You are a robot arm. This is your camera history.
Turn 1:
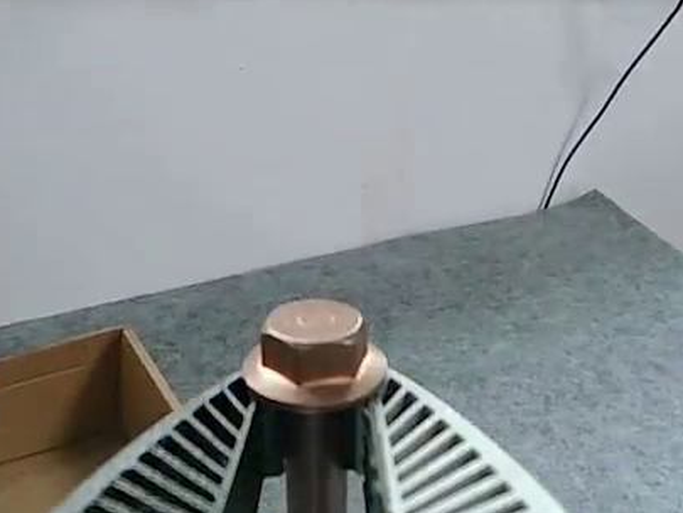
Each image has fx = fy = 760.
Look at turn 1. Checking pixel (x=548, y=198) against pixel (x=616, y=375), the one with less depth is pixel (x=616, y=375).
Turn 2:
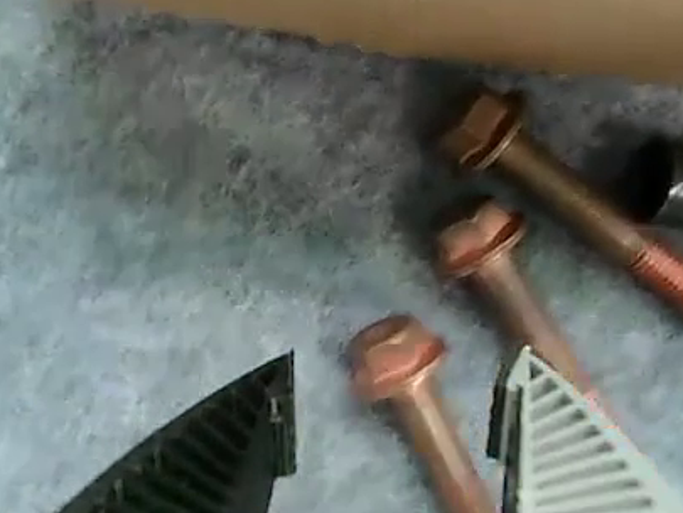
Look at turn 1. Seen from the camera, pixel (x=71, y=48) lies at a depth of 42 centimetres.
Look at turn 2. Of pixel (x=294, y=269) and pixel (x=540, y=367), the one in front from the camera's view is pixel (x=540, y=367).
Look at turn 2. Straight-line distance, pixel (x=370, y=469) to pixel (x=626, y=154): 8 centimetres.
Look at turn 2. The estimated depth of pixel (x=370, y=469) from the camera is 15 centimetres.
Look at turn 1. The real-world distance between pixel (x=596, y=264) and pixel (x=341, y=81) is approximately 29 centimetres.
